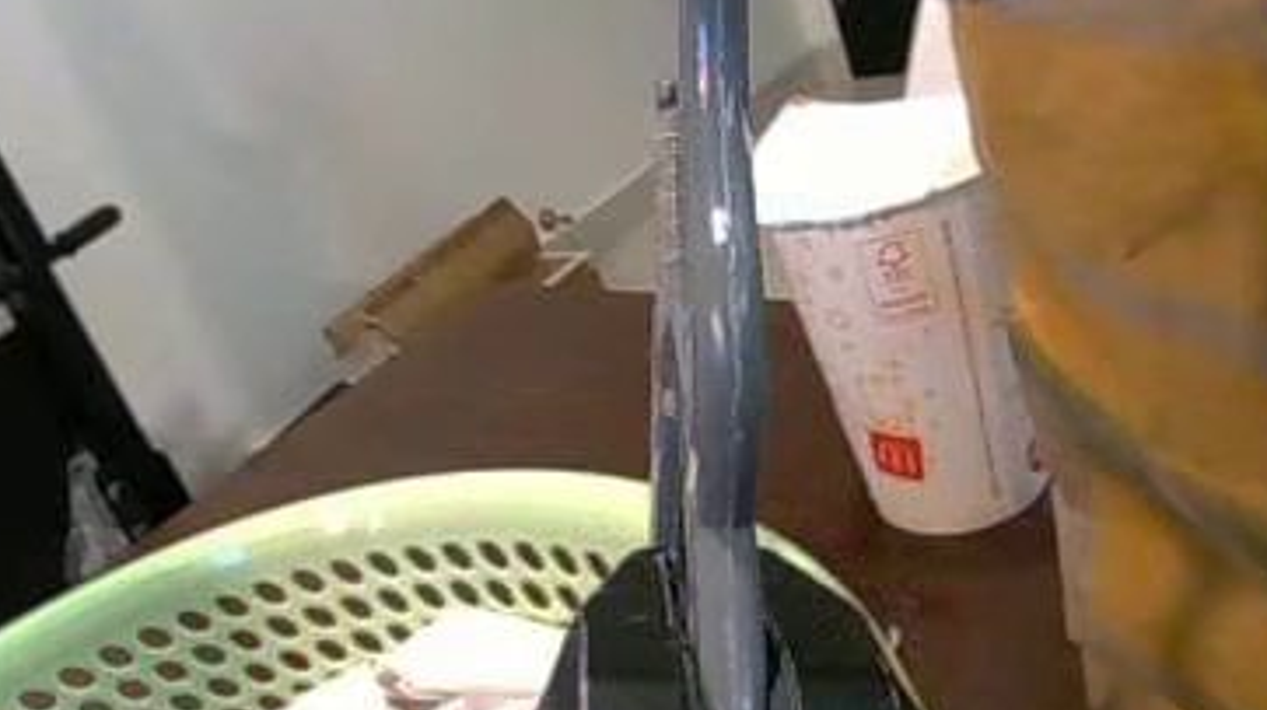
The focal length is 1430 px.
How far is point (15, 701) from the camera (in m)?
0.398
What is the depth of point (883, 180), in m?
0.417
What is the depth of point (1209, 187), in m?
0.183
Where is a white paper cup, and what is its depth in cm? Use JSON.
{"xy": [873, 190], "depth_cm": 41.5}
